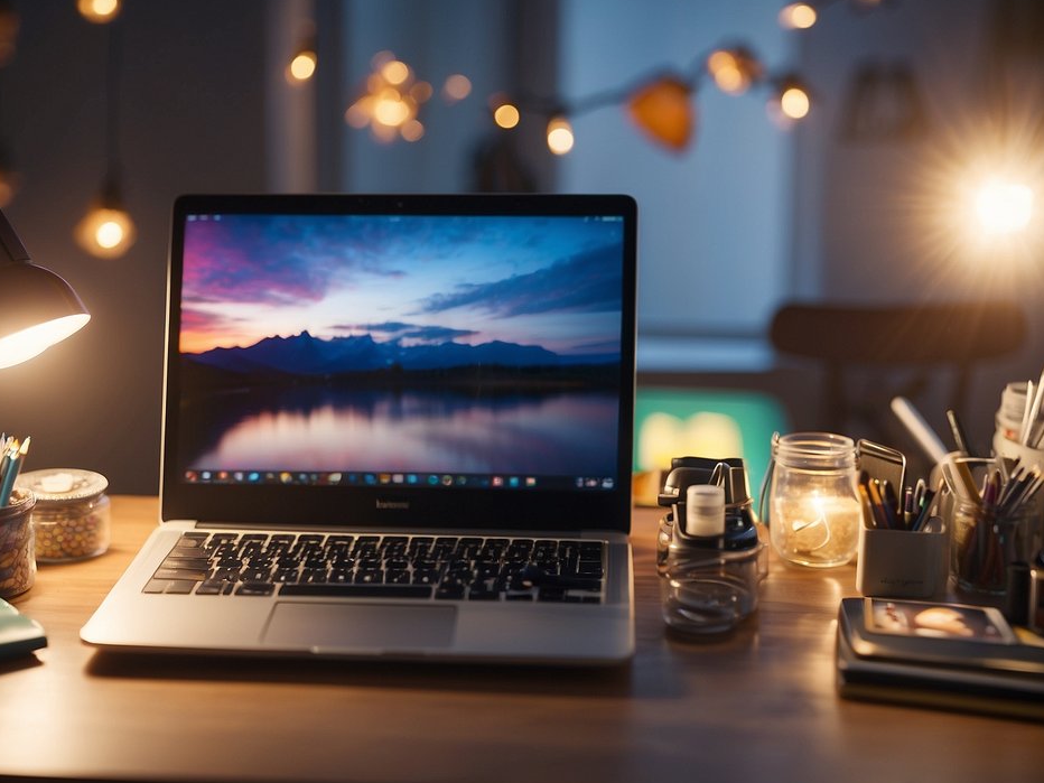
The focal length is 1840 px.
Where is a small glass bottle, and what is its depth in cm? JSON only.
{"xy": [710, 564], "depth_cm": 112.5}
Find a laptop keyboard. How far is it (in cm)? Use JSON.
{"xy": [384, 568], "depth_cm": 116.2}
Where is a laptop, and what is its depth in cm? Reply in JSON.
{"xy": [391, 430], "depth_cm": 125.2}
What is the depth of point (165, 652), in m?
1.07
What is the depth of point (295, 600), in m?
1.12
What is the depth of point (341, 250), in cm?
125.6
